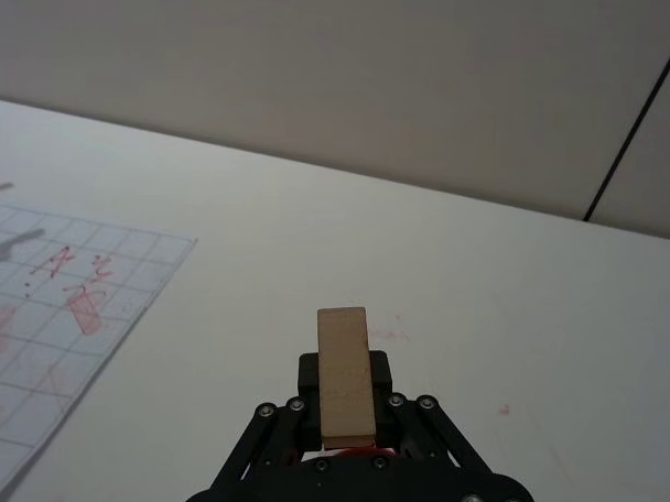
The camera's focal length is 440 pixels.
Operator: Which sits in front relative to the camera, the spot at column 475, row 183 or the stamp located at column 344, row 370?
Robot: stamp located at column 344, row 370
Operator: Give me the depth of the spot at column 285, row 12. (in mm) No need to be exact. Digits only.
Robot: 367
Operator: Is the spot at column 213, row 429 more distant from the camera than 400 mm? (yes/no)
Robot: No
